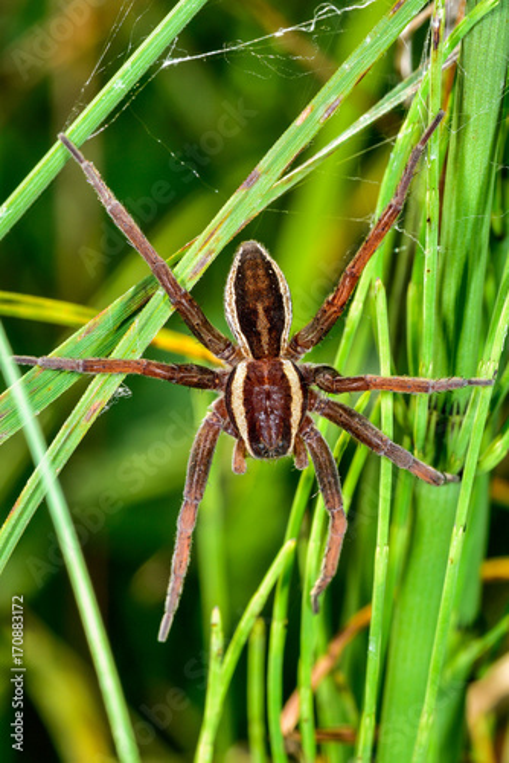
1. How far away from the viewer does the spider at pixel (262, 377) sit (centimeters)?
approx. 7.6 cm
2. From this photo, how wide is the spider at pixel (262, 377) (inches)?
approx. 1.3 in
